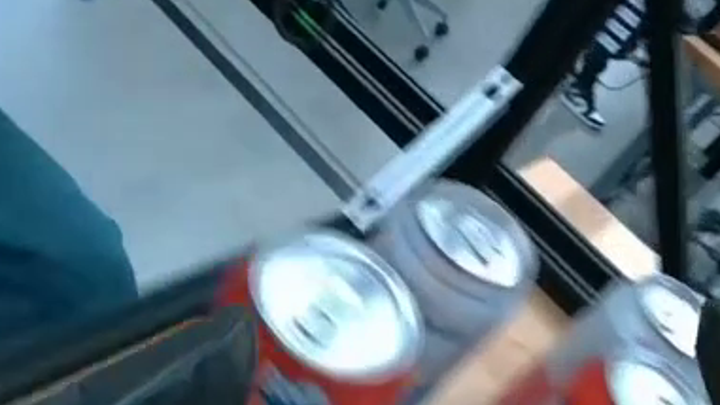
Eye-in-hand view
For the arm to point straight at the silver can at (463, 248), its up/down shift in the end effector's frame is 3.5 centimetres down.
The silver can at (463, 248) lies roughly 13.6 centimetres from the fingertips.
